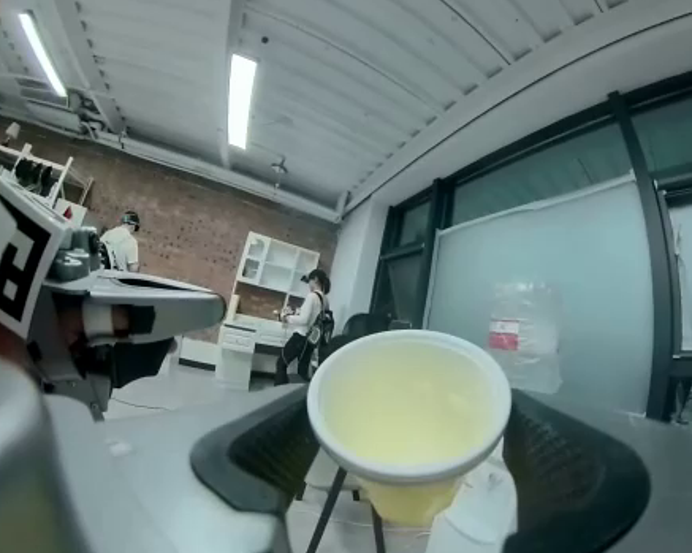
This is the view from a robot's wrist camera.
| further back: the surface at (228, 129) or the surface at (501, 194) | The surface at (228, 129). |
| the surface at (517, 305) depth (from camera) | 61 cm. |
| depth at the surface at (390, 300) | 272 cm. |
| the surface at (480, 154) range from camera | 162 cm. |
